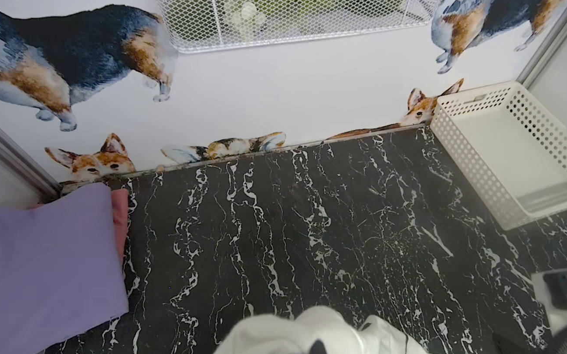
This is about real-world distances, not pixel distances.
| range point (446, 192) to point (471, 220) | 8 centimetres. |
| distance between point (154, 75) and point (536, 200) | 84 centimetres. |
| point (69, 268) depth (from camera) | 53 centimetres. |
